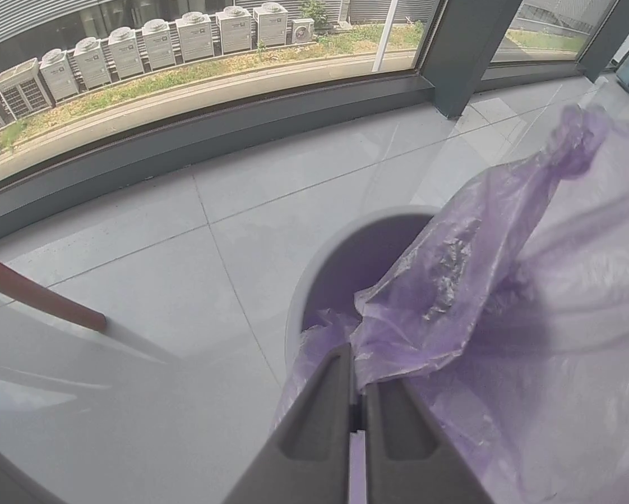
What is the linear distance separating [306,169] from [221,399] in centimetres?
40.6

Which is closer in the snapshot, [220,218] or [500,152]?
[220,218]

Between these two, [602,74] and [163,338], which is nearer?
[163,338]

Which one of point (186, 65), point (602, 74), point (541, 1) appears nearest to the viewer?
point (186, 65)

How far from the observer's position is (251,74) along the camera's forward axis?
0.502 m

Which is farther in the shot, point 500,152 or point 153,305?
point 500,152

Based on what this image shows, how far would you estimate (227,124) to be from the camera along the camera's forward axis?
50.3 cm

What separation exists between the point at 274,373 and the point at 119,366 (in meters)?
0.218

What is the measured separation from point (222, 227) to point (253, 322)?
162 millimetres

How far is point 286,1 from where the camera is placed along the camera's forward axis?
1.307 feet

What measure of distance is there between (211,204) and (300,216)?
15.6 cm

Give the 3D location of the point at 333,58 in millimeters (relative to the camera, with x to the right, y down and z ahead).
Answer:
(35, -420, 545)

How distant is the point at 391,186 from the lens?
541mm

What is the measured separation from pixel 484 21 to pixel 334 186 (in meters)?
0.493

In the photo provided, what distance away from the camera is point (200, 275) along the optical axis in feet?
1.429

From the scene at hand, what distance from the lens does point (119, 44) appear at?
34.0 cm

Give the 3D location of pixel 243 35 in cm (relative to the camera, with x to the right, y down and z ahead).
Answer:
(-13.9, -37.8, 42.6)

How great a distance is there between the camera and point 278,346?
0.407 metres

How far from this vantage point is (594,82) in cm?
104.8

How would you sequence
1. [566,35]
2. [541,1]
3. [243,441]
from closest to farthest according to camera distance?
[243,441] < [541,1] < [566,35]

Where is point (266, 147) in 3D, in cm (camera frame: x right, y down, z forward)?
(-9.8, -20.4, 55.3)

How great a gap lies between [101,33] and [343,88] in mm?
491

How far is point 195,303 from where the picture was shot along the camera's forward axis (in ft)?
1.370
